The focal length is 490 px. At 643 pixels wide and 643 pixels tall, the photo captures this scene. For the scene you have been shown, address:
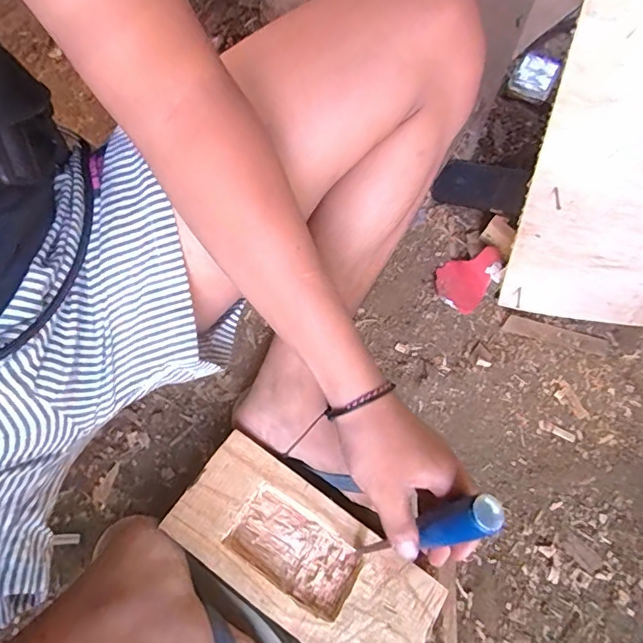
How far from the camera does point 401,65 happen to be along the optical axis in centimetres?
33.4

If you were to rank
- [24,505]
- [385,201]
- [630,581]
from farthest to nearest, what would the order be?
[630,581] > [385,201] > [24,505]

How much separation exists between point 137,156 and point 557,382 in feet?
1.769

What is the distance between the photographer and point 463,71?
34.9cm

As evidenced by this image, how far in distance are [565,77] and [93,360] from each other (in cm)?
44.3

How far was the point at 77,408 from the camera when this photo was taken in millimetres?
341

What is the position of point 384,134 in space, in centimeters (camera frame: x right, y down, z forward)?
(4.8, -14.2, 37.1)

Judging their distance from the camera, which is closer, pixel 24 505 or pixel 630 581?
pixel 24 505

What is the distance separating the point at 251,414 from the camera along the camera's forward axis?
20.22 inches

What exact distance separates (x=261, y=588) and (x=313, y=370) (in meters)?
0.260

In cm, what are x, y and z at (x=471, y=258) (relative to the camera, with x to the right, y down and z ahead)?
(20.3, -8.6, 66.3)

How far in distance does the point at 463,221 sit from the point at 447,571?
44.2cm

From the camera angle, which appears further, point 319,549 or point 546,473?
point 546,473

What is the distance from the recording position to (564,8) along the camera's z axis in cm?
86.0

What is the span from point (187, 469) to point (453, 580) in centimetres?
31.1

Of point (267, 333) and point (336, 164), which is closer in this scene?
point (336, 164)

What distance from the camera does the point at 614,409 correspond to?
23.74 inches

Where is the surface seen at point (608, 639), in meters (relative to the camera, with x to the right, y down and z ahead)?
(0.299, 0.331, 0.510)

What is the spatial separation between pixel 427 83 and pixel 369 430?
0.803 feet

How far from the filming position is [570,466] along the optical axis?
57.8 cm

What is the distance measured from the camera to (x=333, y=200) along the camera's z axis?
1.279 feet

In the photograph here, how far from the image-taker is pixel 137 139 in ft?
0.960

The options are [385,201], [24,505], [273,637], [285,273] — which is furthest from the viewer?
[273,637]
